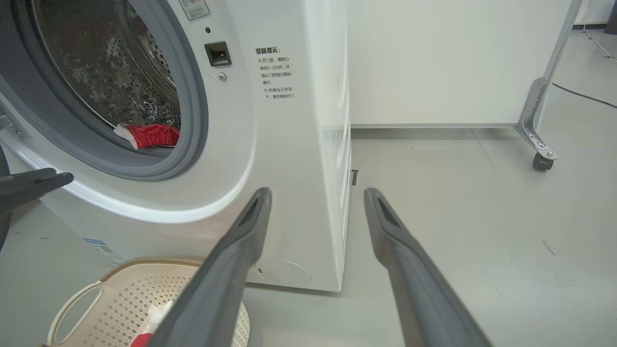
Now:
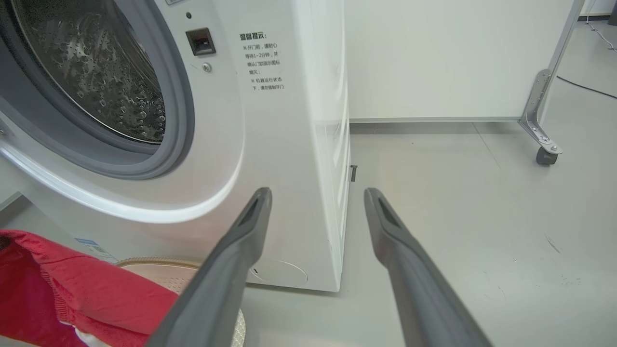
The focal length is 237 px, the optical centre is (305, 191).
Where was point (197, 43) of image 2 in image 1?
[214, 55]
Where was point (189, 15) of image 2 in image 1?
[208, 30]
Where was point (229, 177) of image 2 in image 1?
[239, 179]
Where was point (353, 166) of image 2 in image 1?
[354, 170]
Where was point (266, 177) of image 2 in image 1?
[274, 179]
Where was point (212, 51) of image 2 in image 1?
[228, 62]
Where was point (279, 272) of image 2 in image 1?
[283, 271]
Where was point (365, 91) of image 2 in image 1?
[366, 98]
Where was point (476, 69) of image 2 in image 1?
[474, 77]
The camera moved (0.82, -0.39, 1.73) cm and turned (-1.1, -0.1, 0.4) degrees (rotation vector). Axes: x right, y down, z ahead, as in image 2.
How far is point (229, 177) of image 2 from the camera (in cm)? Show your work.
In image 1: (239, 179)
Lens distortion: small
With the camera's turn undone = (239, 179) rotated by (1.1, 0.1, -0.4) degrees = (239, 175)
Parallax in x = 239 - 229 = 10 px
Pixels from centre = 239 - 305 = -66 px
Depth = (focal length * move right - pixels from centre * move ahead) / parallax = (237 * 0.82 - (-66) * 1.73) / 10 = (194.34 - (-114.18)) / 10 = 308.52 / 10 = 30.9 cm
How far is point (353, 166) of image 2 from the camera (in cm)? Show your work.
In image 1: (354, 170)
Lens distortion: small
With the camera's turn undone = (354, 170) rotated by (1.1, 0.1, -0.4) degrees = (354, 165)
Parallax in x = 354 - 353 = 1 px, too small to triangulate
Depth: about 86.7 cm
